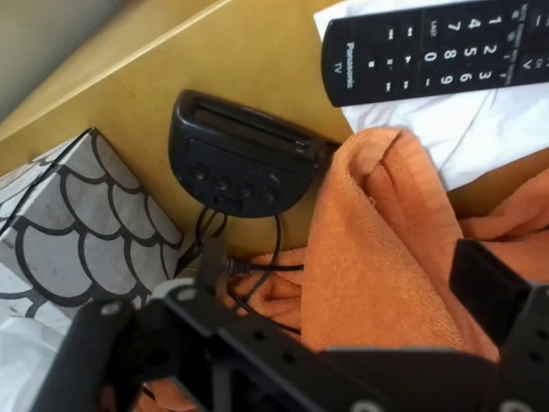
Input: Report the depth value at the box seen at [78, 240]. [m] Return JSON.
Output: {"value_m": 0.236}
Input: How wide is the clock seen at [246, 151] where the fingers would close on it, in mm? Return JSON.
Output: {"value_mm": 93}
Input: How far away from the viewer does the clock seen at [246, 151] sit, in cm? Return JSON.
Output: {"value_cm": 24.9}
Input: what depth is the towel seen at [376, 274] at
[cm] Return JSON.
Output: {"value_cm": 26.6}
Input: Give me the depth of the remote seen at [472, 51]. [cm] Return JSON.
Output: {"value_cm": 23.2}
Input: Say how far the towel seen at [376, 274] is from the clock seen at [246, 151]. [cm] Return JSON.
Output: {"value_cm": 11.3}
